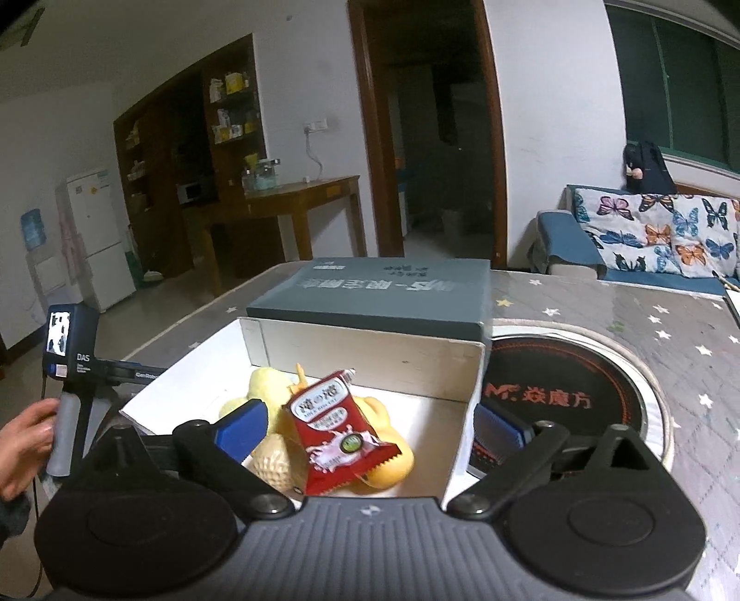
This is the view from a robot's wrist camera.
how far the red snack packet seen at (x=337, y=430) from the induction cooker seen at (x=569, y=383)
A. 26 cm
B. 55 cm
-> A
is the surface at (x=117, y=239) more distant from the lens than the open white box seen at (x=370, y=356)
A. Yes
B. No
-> A
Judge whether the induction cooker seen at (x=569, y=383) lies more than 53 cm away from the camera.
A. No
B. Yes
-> A
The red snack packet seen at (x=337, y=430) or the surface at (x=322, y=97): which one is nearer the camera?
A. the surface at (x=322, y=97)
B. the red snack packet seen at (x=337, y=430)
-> B
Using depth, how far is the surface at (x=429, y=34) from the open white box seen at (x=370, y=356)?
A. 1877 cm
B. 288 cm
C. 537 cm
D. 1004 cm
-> B
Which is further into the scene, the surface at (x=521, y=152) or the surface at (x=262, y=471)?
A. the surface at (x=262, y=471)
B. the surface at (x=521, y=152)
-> B
